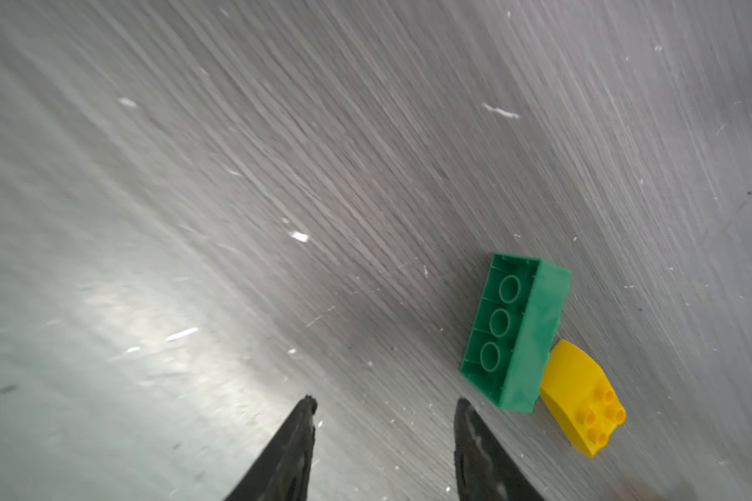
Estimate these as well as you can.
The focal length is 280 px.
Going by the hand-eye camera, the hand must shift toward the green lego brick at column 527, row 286 up.
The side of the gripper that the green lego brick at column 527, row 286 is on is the right.
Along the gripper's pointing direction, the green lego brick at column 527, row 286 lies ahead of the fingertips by 0.048 m.
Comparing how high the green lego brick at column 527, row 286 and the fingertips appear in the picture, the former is higher.
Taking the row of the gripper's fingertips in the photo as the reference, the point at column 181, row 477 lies below it.
